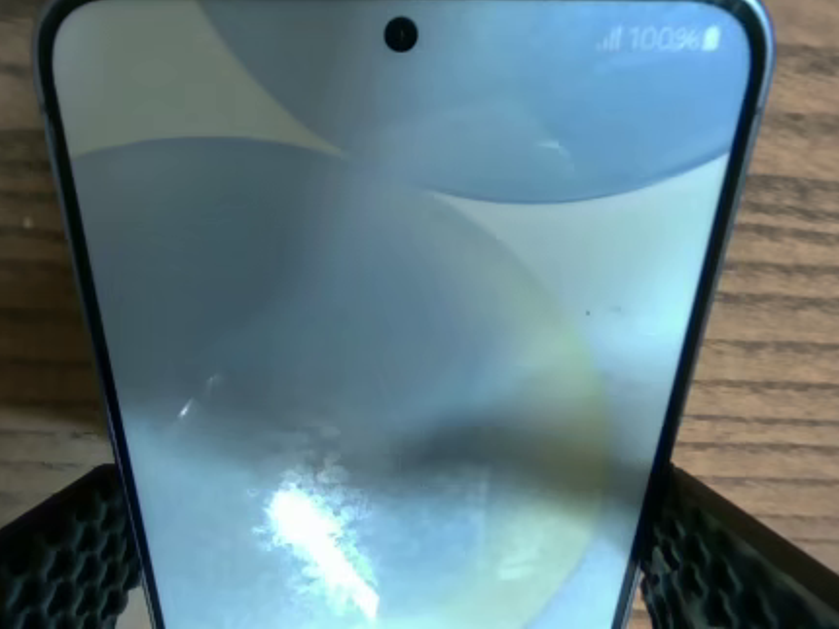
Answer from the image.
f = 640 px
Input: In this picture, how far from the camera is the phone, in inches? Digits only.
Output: 2.8
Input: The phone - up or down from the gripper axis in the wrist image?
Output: up
